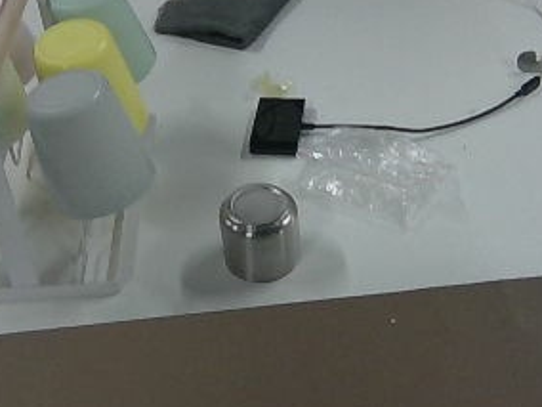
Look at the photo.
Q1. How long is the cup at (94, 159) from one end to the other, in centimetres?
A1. 9.8

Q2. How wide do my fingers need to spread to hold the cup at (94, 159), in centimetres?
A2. 6.3

